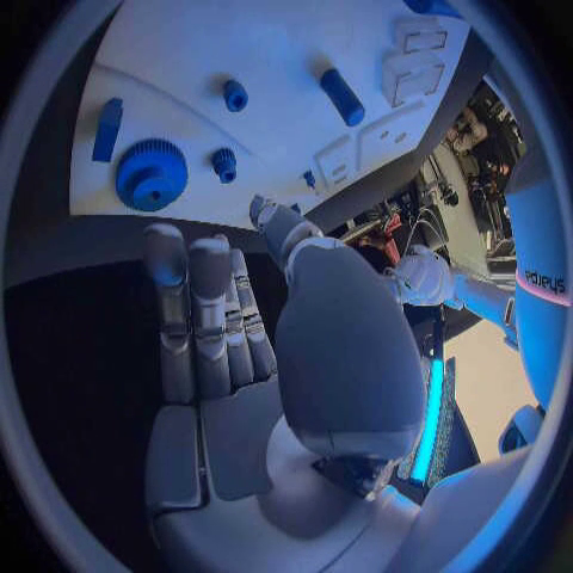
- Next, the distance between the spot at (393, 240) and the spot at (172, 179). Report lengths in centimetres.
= 181.4
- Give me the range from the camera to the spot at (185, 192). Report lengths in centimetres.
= 13.8
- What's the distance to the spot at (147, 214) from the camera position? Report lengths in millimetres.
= 130
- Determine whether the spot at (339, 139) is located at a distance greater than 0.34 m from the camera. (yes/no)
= no
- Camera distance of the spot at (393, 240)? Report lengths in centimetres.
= 139.8
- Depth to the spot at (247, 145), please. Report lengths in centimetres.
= 12.4
